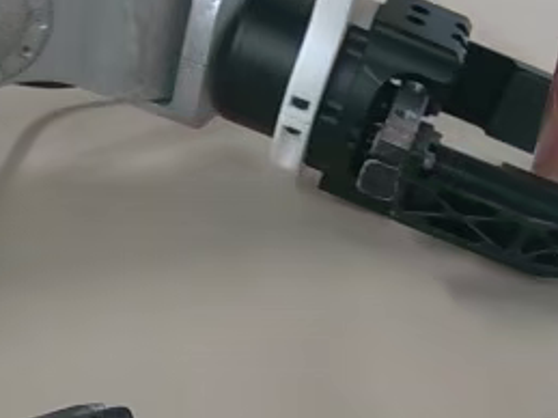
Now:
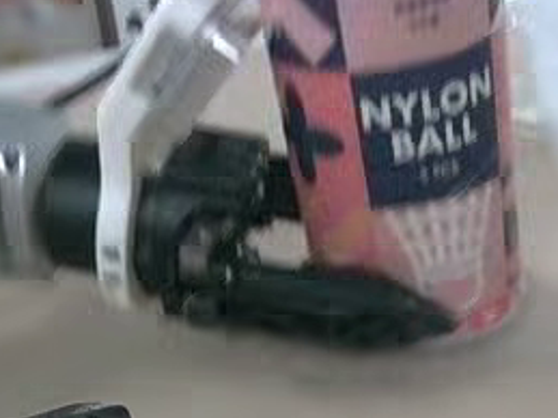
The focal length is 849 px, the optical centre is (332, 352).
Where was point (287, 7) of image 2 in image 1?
moved
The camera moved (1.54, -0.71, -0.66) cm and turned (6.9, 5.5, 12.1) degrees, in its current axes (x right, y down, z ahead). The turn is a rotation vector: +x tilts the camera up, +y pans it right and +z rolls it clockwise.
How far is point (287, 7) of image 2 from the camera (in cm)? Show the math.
In image 1: it moved, so can't triangulate
Depth ≈ 21.7 cm
